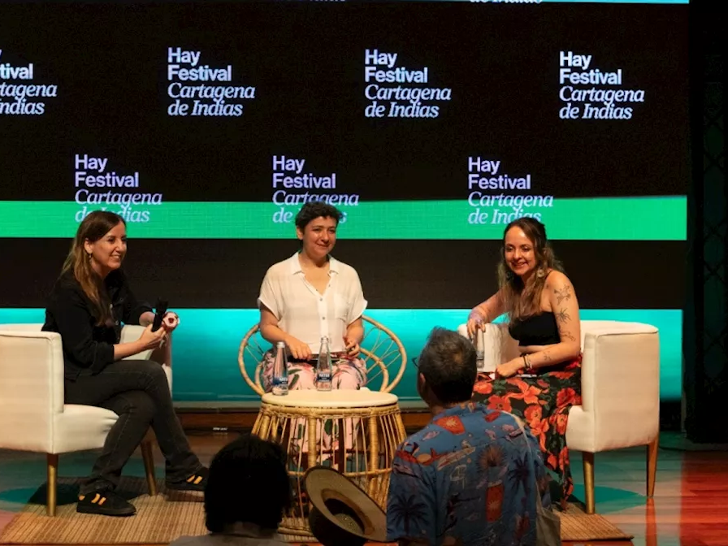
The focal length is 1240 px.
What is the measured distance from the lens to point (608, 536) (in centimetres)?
485

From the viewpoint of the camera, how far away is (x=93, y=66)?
672 centimetres

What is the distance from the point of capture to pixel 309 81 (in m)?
6.80

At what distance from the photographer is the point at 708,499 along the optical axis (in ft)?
18.5

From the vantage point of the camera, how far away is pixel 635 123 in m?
6.99

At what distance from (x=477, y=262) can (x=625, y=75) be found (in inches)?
52.4

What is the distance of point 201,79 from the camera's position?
22.2ft

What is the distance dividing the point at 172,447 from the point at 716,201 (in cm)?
353

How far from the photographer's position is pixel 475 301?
691 centimetres

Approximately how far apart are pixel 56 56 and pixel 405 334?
2.65 m

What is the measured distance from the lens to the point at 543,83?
6.92m

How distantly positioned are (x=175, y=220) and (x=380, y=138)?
1.22 meters

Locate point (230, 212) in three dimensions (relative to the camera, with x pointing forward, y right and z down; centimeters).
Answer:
(680, -74, -33)

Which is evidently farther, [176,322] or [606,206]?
[606,206]

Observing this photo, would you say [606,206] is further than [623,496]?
Yes

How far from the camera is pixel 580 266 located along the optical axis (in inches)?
275

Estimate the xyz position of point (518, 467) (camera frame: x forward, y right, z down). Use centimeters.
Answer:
(284, 35, 44)

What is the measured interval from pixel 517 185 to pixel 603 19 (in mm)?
1042

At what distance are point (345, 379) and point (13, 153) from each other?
95.1 inches

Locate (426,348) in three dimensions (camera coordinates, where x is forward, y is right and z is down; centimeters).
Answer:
(294, 15, 18)

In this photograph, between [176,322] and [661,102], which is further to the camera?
[661,102]
